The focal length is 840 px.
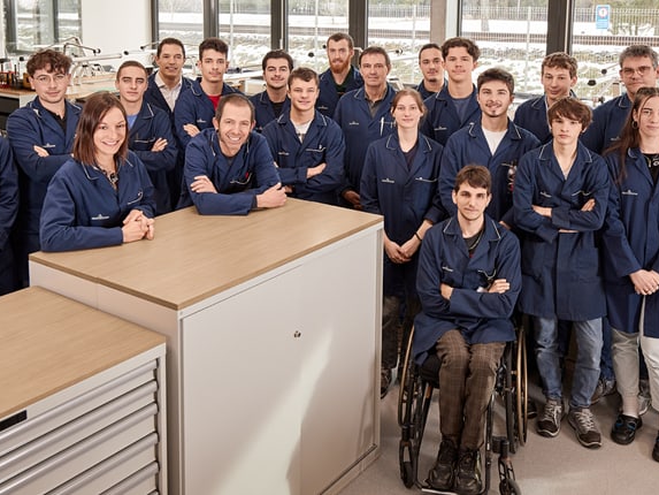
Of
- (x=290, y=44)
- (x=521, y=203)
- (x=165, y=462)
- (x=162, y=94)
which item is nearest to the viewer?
(x=165, y=462)

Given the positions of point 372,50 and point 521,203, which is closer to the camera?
point 521,203

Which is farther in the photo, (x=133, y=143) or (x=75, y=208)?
(x=133, y=143)

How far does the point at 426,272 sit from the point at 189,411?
125 centimetres

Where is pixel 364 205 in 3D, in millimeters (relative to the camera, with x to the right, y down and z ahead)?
(162, -197, 3932)

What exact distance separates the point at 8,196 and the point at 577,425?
2.64 m

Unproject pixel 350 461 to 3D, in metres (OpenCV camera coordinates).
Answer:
(0.08, 0.82, 3.24)

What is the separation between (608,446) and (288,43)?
5961 mm

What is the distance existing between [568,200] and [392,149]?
849mm

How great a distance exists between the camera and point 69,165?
2.86m

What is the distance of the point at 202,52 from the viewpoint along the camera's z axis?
4740mm

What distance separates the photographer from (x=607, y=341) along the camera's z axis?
152 inches

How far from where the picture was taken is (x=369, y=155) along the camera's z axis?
3.91 metres

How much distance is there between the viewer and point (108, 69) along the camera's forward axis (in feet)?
28.8

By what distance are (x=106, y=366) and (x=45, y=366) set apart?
5.7 inches

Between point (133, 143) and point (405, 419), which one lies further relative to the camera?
point (133, 143)

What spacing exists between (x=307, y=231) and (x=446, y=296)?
2.04ft

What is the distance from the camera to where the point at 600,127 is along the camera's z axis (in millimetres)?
3968

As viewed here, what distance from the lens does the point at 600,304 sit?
3454 millimetres

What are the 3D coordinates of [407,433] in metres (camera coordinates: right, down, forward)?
(0.29, 0.70, 3.16)

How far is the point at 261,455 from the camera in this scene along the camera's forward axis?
105 inches

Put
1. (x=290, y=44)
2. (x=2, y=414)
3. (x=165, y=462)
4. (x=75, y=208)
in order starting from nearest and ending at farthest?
1. (x=2, y=414)
2. (x=165, y=462)
3. (x=75, y=208)
4. (x=290, y=44)

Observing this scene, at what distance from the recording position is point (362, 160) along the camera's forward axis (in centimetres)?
447
